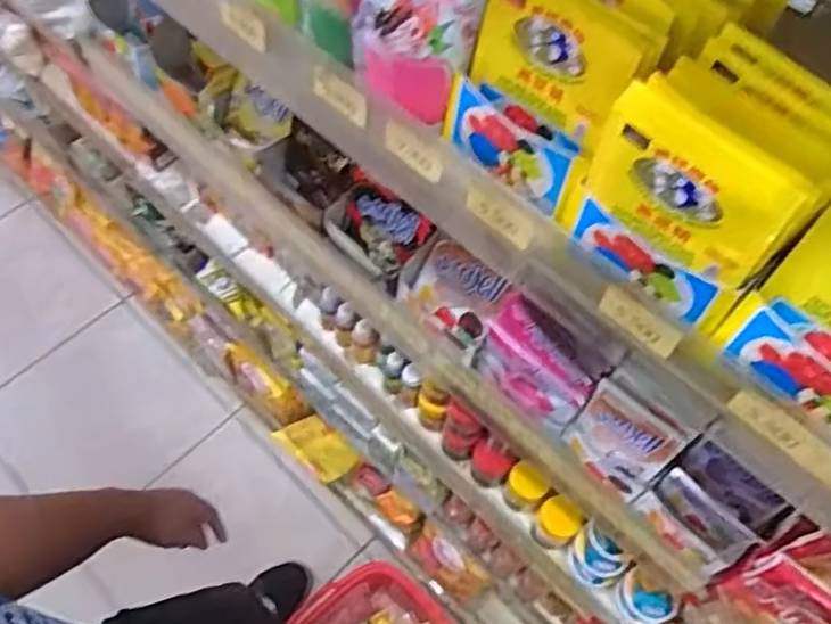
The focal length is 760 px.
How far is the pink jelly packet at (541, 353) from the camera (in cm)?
64.4
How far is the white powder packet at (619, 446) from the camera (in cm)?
62.6
